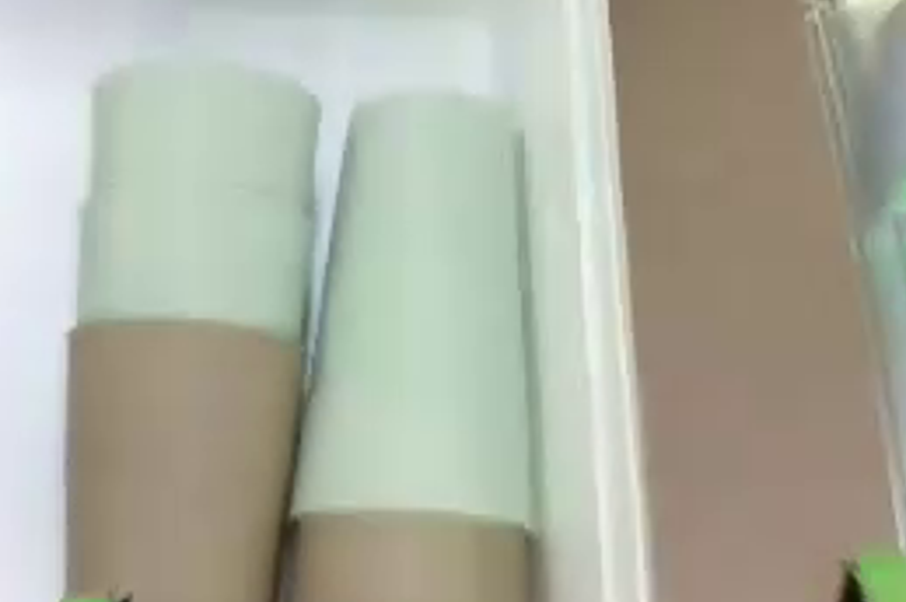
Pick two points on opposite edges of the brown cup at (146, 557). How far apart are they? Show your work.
Physical size ≈ 6.7 cm
Edges: (72, 554), (274, 563)
Apparent size = √((274 − 72)² + (563 − 554)²) = 202 px
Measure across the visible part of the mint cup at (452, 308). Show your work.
Physical size ≈ 6.8 cm
Edges: (328, 301), (523, 313)
Apparent size = √((523 − 328)² + (313 − 301)²) = 195 px
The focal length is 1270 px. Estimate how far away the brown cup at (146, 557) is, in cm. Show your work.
Depth = focal length × physical size / apparent size = 1270 × 6.7 / 202 = 42.1 cm
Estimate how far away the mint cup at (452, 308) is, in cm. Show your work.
Depth = focal length × physical size / apparent size = 1270 × 6.8 / 195 = 44.3 cm
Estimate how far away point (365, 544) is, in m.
0.393
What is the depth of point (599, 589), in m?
0.362
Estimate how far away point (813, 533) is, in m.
0.543
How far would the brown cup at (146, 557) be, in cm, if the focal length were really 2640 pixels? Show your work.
Depth = focal length × physical size / apparent size = 2640 × 6.7 / 202 = 87.6 cm
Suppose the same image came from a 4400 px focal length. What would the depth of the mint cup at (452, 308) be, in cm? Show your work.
Depth = focal length × physical size / apparent size = 4400 × 6.8 / 195 = 153.4 cm
